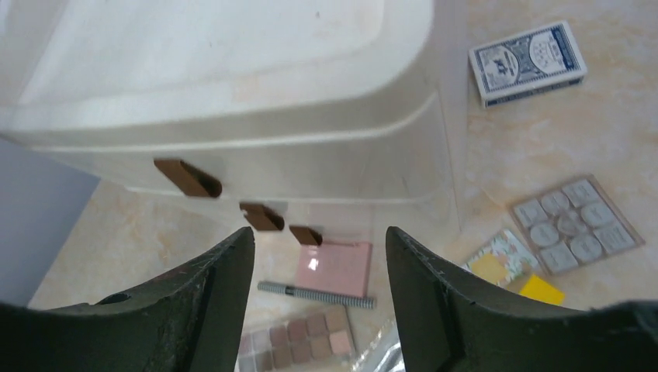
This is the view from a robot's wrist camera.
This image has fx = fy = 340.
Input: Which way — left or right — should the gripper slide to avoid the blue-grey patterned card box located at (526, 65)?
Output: left
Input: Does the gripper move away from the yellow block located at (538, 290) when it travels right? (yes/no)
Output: No
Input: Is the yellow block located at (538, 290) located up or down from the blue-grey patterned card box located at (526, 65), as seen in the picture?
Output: down
